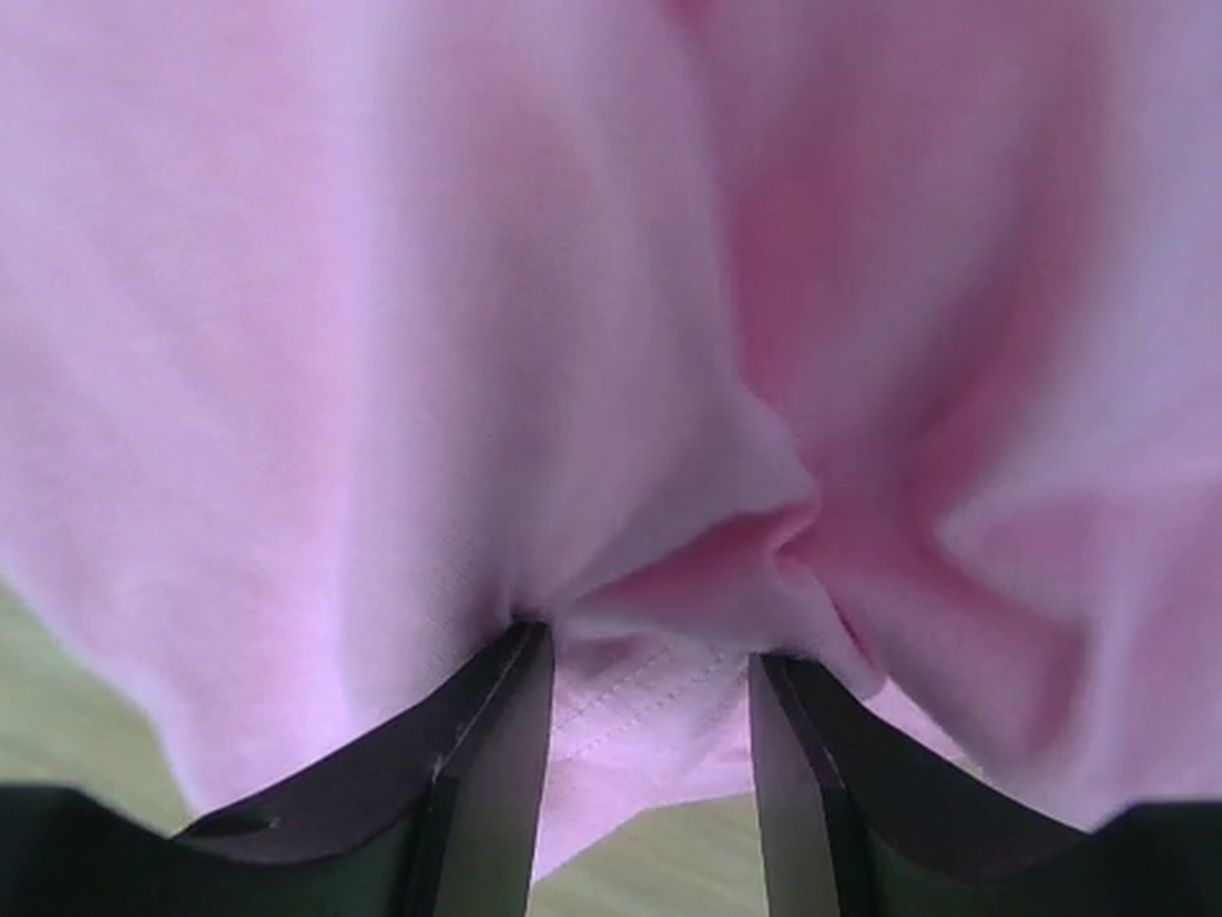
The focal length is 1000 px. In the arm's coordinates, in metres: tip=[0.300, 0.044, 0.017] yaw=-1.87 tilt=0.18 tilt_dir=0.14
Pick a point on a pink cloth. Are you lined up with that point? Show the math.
Pink cloth: at (869, 291)
Going straight down, the gripper lands at: (642, 641)
Error right in the picture ≈ 0.025 m
Error up in the picture ≈ 0.057 m
Picture right, in the arm's axes = (cos(yaw), sin(yaw)) = (cos(-1.87), sin(-1.87)) = (-0.295, -0.956)
Picture up, in the arm's axes = (-sin(yaw), cos(yaw)) = (0.956, -0.295)
Move = error right × picture right + error up × picture up = 0.025 × (-0.295, -0.956) + 0.057 × (0.956, -0.295) = (0.047, -0.041) m
Target = tip + move = (0.300, 0.044) + (0.047, -0.041) = (0.347, 0.003) m
Distance to move = √(0.047² + (-0.041)²) = 0.062 m
Lined up (within 0.02 m)? 0.062 ≥ 0.02, so no
